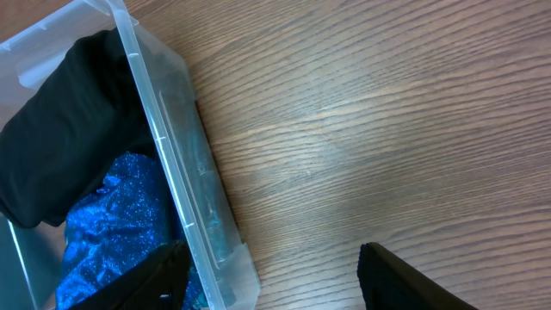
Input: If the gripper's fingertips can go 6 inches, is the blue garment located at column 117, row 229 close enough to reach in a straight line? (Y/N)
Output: N.
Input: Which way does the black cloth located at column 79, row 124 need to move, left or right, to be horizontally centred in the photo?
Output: Right.
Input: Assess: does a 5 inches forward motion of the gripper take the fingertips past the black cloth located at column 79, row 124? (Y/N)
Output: N.
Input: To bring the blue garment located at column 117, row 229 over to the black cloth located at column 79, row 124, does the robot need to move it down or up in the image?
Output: Up.
